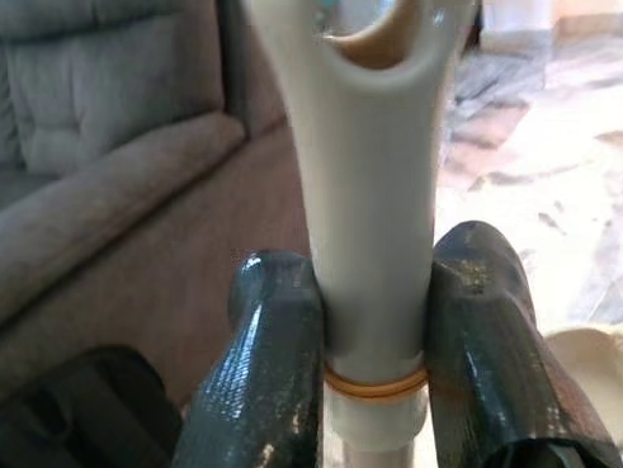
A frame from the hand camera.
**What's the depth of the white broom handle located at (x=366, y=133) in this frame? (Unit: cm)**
6.7 cm.

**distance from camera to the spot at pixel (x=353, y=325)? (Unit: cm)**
8.6 cm.

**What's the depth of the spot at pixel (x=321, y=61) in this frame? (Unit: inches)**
2.4 in.

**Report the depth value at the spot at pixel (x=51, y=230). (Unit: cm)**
80.4 cm.

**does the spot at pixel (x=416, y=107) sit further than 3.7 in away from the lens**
No.

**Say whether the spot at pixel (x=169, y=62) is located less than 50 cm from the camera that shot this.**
No.

